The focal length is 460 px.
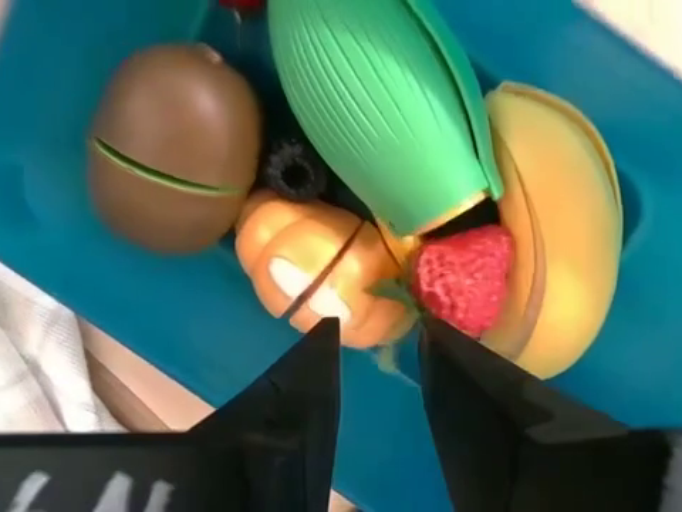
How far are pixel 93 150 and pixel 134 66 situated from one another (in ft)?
0.089

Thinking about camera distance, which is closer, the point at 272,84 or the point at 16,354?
the point at 272,84

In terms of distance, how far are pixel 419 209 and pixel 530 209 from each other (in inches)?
1.34

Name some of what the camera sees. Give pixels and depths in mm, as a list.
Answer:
- red raspberry [461,278]: 133 mm
- yellow banana [571,226]: 130 mm
- small dark berry [291,169]: 148 mm

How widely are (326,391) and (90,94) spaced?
0.116 meters

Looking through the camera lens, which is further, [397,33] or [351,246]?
[351,246]

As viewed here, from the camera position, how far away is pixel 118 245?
150mm

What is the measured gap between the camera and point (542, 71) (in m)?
0.120

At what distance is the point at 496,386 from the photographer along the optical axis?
2.77 inches

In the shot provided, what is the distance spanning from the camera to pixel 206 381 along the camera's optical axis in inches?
5.10

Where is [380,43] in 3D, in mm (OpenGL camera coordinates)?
(10, 53, -115)

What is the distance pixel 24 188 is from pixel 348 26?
10.3 cm

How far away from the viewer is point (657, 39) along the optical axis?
0.142 meters

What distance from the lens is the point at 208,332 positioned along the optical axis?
0.144 metres

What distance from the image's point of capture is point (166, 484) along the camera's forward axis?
0.036 metres

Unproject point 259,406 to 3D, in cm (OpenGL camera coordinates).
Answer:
(-1.1, -2.1, -6.5)

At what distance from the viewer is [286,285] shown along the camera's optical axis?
0.146 metres

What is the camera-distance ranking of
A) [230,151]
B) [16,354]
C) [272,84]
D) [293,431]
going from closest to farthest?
[293,431] < [230,151] < [272,84] < [16,354]
